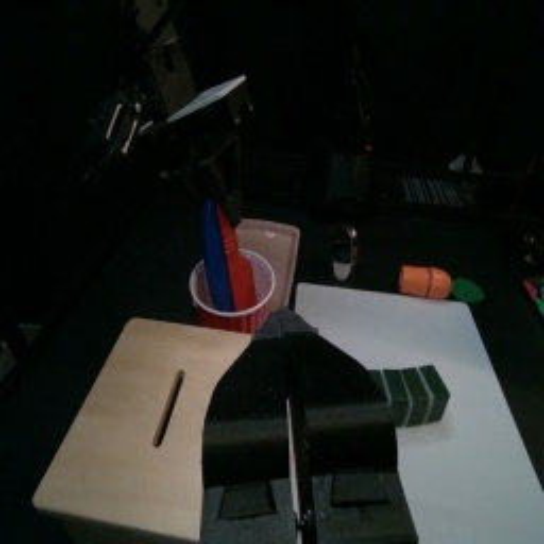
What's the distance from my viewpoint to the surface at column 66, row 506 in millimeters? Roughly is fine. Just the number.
295

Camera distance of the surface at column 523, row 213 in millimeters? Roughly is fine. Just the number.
894

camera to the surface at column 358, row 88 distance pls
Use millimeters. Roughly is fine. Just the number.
832

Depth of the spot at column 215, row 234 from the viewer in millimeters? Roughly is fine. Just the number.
444

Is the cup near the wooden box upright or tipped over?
Upright

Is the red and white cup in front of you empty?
No, there are red and blue objects in it.

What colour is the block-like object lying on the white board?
Dark green with pale stripes

